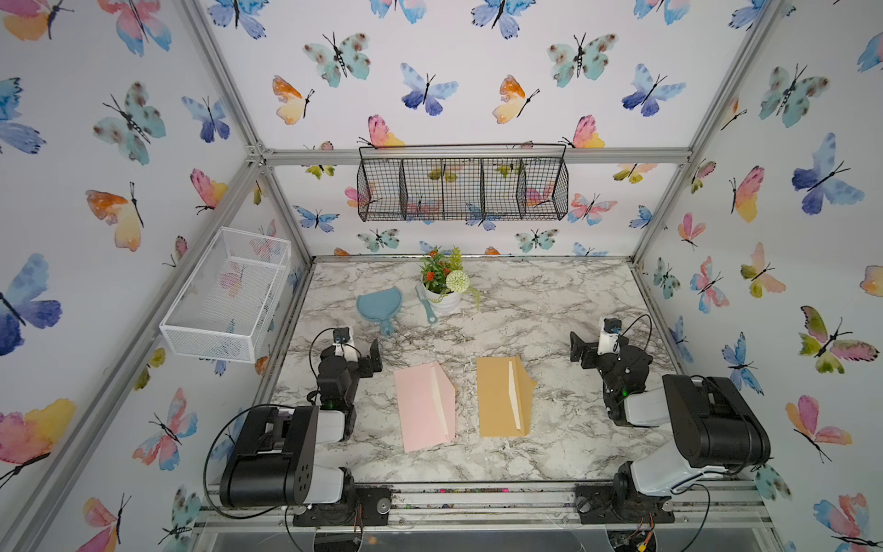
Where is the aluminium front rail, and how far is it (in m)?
(542, 504), 0.767 m
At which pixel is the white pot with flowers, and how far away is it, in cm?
(442, 276), 98.8 cm
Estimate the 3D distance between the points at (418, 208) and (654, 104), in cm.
70.1
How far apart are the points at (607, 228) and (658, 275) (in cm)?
22.8
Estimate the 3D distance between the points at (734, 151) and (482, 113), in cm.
68.8
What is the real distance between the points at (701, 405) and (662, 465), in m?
0.15
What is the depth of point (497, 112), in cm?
89.2
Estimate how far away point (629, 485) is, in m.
0.66
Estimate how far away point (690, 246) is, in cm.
99.0
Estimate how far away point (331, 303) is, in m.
1.12
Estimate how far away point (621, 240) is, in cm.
121.2
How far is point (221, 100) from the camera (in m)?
0.82
